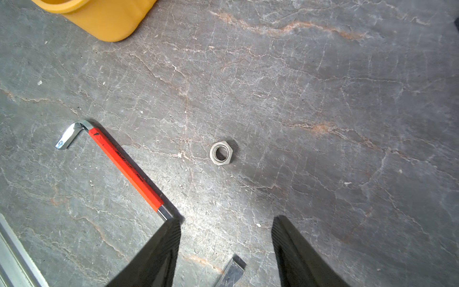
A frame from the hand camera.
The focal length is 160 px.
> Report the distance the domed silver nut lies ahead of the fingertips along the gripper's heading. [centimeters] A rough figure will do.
9 cm.
